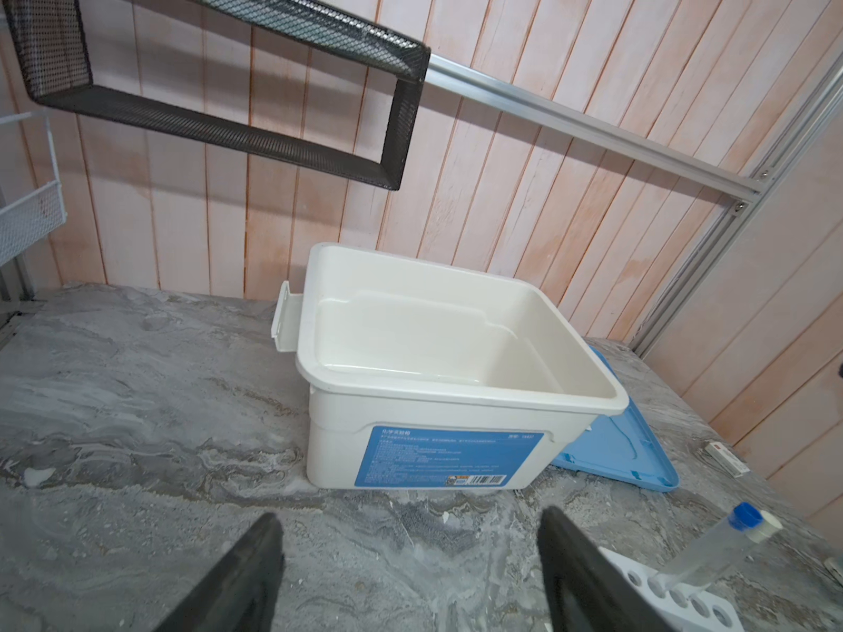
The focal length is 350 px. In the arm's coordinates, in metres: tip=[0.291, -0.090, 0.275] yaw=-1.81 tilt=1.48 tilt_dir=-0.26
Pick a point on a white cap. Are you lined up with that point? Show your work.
White cap: pixel (768, 527)
Where the gripper would land if lowered straight down: below the picture
Gap right in the picture: about 0.331 m
Gap up in the picture: about 0.104 m
Picture right, in the arm's axes = (cos(yaw), sin(yaw)) = (cos(-1.81), sin(-1.81)) = (-0.237, -0.972)
Picture up, in the arm's axes = (-sin(yaw), cos(yaw)) = (0.972, -0.237)
Move = gap right * picture right + gap up * picture up = 0.331 * (-0.237, -0.972) + 0.104 * (0.972, -0.237) = (0.023, -0.346) m
Target = tip + move = (0.291, -0.090) + (0.023, -0.346) = (0.314, -0.436) m
Length of the move = sqrt(0.023^2 + (-0.346)^2) = 0.347 m
Lined up (within 0.02 m)? 0.347 >= 0.02, so no
